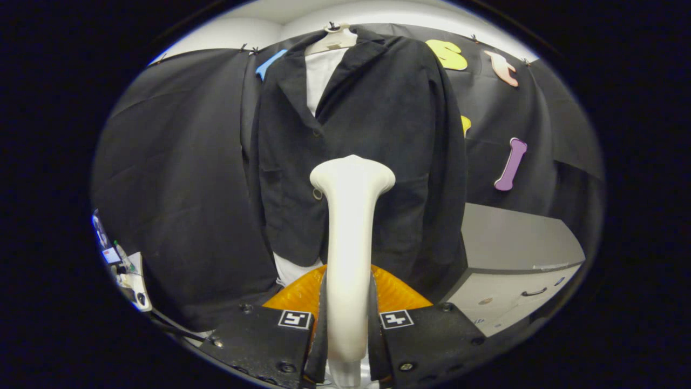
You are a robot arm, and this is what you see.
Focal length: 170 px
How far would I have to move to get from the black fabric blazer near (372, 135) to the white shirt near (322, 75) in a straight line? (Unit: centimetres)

19.3

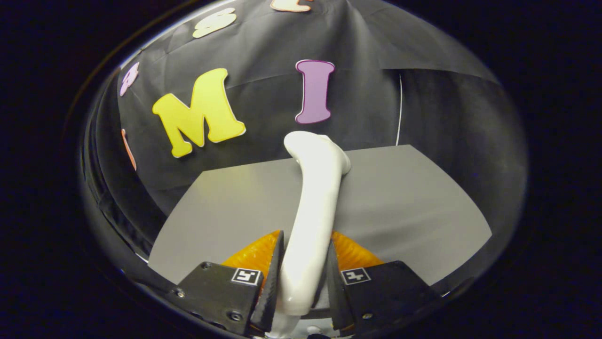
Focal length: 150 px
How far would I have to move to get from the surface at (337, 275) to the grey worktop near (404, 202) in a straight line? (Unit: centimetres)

13.6

